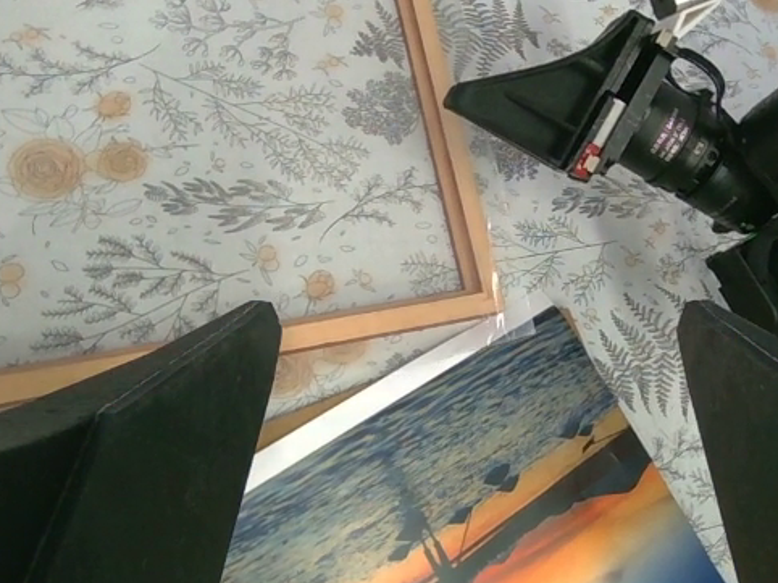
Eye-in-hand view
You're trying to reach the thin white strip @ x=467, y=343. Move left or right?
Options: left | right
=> left
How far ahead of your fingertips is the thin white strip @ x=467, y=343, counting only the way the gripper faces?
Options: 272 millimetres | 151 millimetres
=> 151 millimetres
